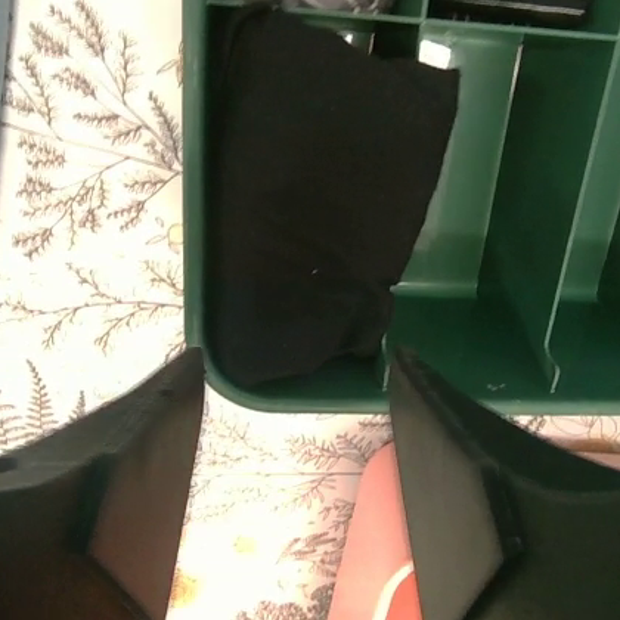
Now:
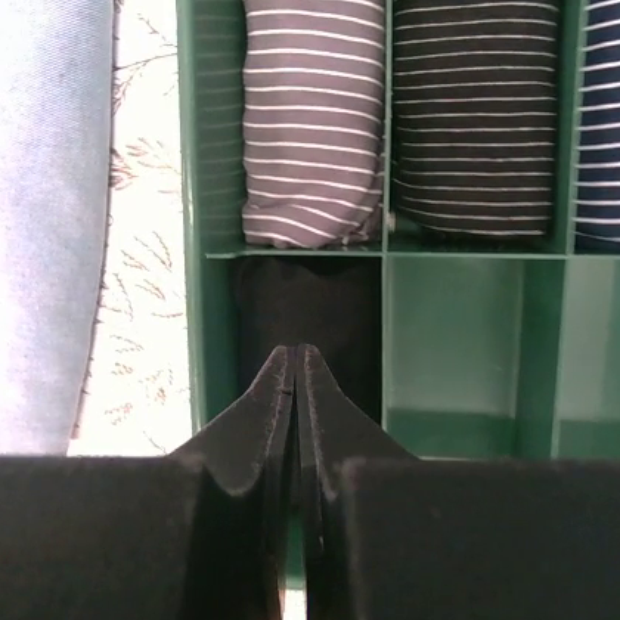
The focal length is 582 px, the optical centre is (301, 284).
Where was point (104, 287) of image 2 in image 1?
[9, 77]
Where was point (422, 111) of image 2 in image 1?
out of view
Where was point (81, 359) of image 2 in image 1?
out of view
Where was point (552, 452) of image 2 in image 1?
[564, 255]
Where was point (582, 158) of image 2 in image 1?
out of view
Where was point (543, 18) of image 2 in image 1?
out of view
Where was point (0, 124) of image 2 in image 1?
out of view
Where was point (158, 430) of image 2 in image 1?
[87, 261]
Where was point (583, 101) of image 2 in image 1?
out of view
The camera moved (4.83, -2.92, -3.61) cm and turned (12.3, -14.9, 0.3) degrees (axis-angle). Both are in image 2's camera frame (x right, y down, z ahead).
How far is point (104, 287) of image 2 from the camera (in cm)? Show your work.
In image 1: (9, 77)
Lens distortion: small
Without the rotation = (9, 77) rotated by (-12.3, 14.9, -0.3) degrees = (189, 223)
Disparity in x = 189 - 104 = 85 px
Pixels from centre = 189 - 301 = -112 px
Depth = (focal length × move right - pixels from centre × move ahead) / disparity = (582 × 4.83 - (-112) × (-3.61)) / 85 = (2811.06 - 404.32) / 85 = 2406.74 / 85 = 28.3 cm
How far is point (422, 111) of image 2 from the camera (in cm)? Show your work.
In image 1: out of view, so can't triangulate
Depth ≈ 20.0 cm
